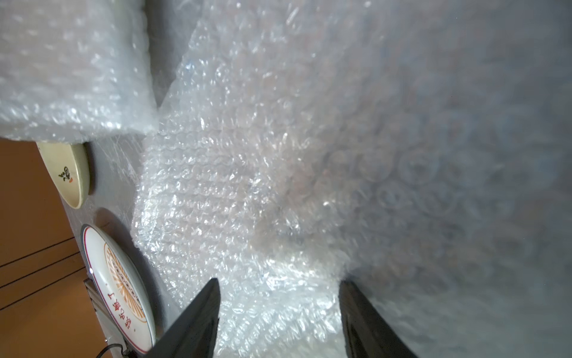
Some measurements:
Compared with the fingertips, the bubble wrap near (358, 148) sits off to the side by 3.0 cm to the right.
Seen from the camera, the white orange-sunburst plate near (114, 272) lies at a depth of 29.5 cm.
Relative to the end effector, the white orange-sunburst plate near (114, 272) falls on the left.
